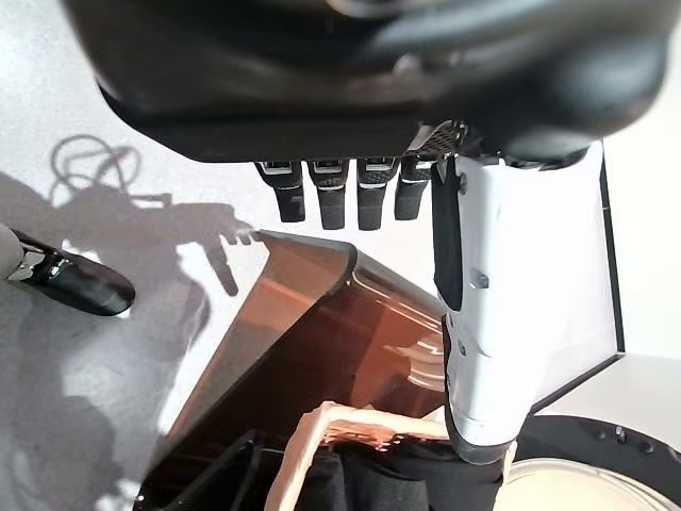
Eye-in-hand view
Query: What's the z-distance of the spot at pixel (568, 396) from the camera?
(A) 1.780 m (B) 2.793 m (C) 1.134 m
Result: C
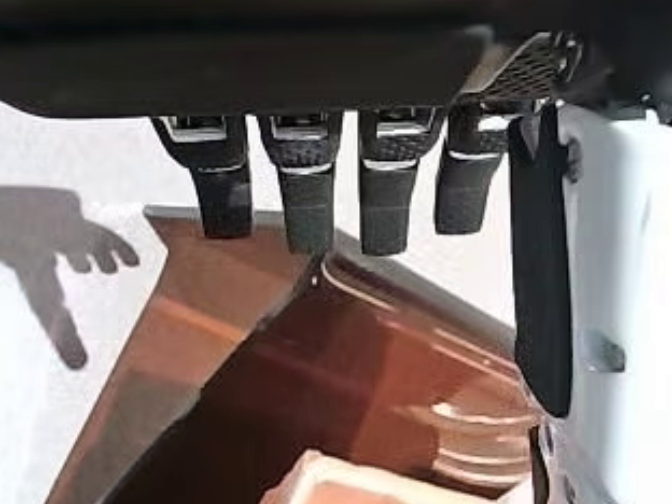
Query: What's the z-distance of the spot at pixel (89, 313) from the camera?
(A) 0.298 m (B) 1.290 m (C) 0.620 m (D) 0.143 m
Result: C
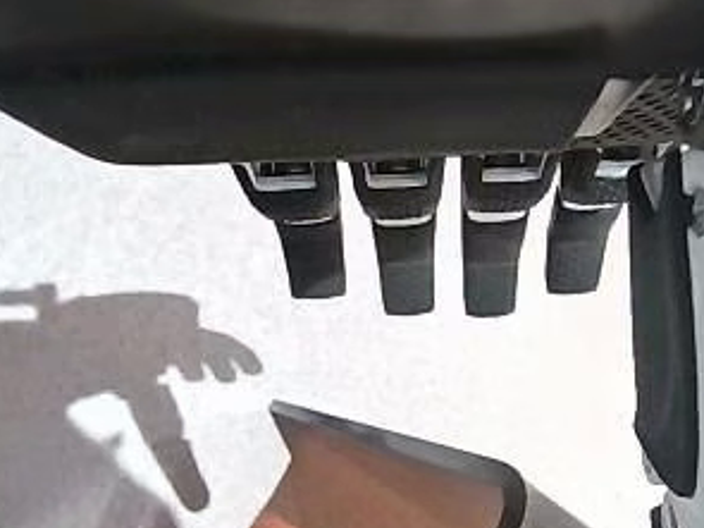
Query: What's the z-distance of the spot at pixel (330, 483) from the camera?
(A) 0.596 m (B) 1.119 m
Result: A
